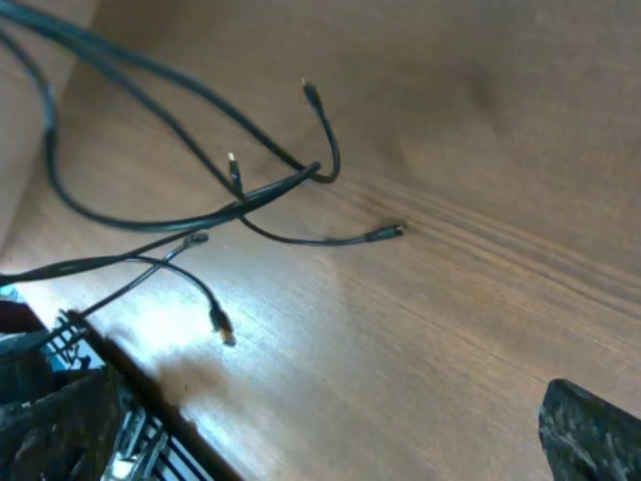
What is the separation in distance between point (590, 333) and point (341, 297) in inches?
8.66

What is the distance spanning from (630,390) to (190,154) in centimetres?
57.4

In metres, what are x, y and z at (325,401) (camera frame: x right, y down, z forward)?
(0.005, 0.158, 0.426)

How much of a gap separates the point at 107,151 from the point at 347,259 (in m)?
0.545

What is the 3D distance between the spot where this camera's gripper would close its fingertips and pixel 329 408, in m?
0.353

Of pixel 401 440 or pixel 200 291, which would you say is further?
pixel 200 291

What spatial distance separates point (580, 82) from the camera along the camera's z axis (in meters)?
0.351

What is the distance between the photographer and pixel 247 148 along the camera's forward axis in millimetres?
565

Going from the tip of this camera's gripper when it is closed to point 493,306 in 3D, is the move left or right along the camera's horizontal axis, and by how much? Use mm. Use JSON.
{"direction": "right", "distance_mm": 141}

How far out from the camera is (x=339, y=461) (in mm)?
405

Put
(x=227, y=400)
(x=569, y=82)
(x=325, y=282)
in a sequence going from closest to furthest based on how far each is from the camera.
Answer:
(x=569, y=82) < (x=325, y=282) < (x=227, y=400)

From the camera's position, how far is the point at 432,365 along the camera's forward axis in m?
0.373

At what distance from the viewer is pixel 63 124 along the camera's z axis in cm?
89.4

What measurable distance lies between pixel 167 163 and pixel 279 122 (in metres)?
0.216

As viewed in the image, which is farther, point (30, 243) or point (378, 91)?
point (30, 243)

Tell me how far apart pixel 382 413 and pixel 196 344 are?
10.32 inches

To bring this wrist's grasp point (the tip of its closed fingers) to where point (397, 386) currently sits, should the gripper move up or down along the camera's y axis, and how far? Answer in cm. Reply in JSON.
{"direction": "down", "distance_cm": 9.7}

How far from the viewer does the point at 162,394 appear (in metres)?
0.563

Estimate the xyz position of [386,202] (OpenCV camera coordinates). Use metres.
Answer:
(0.067, -0.038, 0.432)

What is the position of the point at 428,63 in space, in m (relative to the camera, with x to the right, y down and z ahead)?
(0.110, -0.181, 0.438)

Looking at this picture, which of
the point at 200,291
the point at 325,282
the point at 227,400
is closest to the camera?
the point at 325,282

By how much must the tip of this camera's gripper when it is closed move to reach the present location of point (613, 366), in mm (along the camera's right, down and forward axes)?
(206, 55, 205)

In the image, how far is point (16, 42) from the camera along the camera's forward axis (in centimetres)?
81.5

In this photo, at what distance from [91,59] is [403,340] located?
81.6 centimetres

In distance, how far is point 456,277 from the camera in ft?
1.237

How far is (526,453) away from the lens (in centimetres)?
31.9

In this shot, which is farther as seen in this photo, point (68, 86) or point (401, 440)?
point (68, 86)
